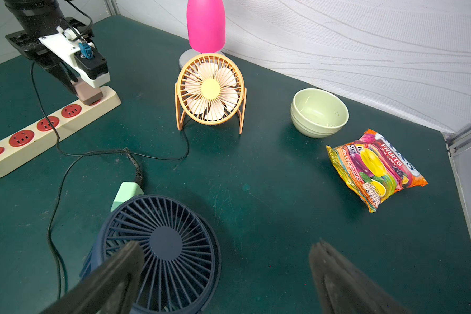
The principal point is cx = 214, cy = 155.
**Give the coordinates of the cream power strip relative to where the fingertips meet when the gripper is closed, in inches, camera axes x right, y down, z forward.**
(-14.9, -2.1, 8.8)

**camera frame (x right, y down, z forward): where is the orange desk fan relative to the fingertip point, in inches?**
(-0.9, -6.4, 10.3)

